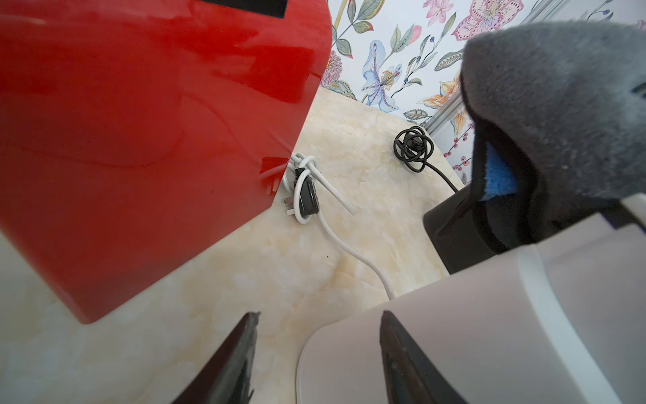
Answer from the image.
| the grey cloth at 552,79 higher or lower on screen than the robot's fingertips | higher |
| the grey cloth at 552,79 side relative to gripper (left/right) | right |
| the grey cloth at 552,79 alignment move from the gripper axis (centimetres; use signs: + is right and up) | [9.5, 8.7] |
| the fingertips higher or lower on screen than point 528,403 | higher |
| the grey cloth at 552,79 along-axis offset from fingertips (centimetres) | 4.0 |
